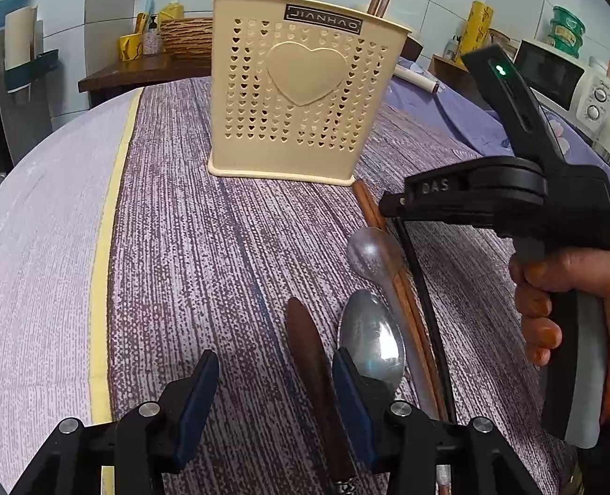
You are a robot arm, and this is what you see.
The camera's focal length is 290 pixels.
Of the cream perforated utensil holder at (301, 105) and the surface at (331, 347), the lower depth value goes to the surface at (331, 347).
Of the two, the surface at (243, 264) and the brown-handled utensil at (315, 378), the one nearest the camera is the brown-handled utensil at (315, 378).
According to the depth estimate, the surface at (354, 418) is 7.6 cm from the camera.
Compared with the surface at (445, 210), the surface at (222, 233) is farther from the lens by 3.2 cm.
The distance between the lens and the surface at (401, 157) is 35.0 cm.
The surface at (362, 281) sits 18.1 cm from the camera.
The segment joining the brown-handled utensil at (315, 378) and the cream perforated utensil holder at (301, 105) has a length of 18.4 cm.
